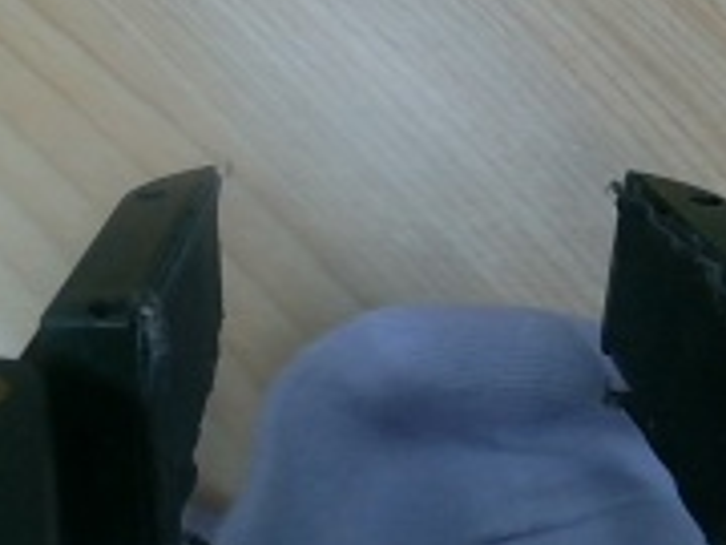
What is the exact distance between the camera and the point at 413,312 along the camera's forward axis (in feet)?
0.392

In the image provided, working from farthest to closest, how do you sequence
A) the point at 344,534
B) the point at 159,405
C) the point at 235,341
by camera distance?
the point at 235,341 > the point at 344,534 > the point at 159,405

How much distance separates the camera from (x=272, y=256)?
13.0 cm

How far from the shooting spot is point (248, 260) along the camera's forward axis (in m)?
0.129

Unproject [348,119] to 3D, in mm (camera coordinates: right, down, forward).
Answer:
(-2, -24, 135)

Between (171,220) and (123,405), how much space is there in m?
0.021

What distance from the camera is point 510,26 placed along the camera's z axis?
140 millimetres

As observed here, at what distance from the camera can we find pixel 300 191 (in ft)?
0.434

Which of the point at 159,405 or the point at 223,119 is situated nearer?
the point at 159,405

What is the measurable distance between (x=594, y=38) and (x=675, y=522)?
0.249 ft

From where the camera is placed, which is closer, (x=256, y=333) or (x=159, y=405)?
(x=159, y=405)

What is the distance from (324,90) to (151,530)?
8.0cm

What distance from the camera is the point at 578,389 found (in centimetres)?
10.3

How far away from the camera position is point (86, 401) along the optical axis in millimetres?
71

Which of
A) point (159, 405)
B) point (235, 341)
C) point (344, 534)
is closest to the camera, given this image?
point (159, 405)

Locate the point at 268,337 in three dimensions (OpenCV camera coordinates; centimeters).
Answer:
(-1.4, 0.9, 12.7)

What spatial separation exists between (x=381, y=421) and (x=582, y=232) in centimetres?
4.9

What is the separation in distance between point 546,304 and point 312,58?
0.053m

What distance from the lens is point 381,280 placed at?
13.0cm

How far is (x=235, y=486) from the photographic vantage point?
10.1 cm

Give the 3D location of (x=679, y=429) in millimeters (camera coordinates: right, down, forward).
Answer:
(30, 15, 87)

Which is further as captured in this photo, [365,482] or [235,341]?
[235,341]
